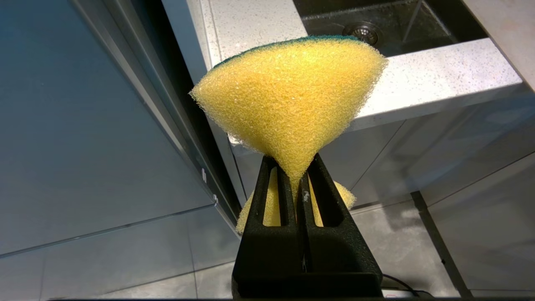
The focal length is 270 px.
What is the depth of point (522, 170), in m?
0.623
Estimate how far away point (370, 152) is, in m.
0.559
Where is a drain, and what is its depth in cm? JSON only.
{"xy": [363, 30], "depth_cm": 79.6}
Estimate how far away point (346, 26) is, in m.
0.806
